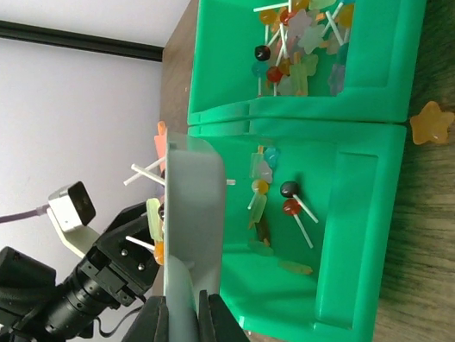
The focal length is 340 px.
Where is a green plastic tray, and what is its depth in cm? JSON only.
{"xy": [345, 163], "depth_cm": 16.0}
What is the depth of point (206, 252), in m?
0.12
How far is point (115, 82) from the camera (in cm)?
85.3
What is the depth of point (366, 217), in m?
0.15
